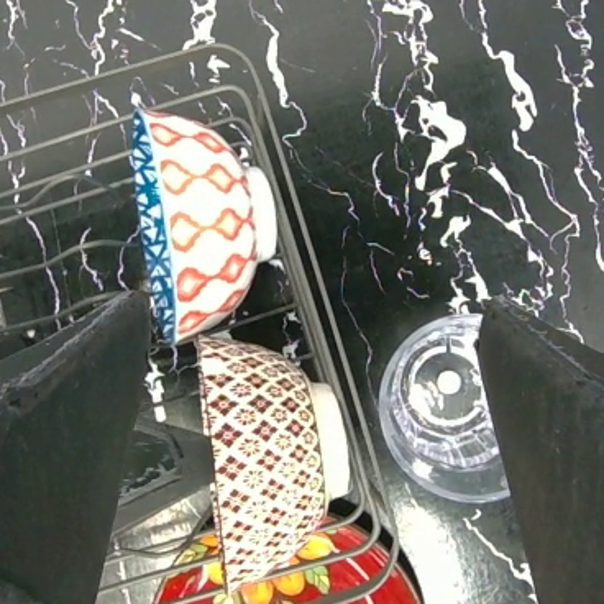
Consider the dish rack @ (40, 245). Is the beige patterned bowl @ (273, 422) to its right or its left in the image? right
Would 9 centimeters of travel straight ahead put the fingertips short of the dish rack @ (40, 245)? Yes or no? yes
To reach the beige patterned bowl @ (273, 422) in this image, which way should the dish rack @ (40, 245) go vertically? down
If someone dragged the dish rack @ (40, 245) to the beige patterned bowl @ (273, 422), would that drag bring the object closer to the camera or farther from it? closer
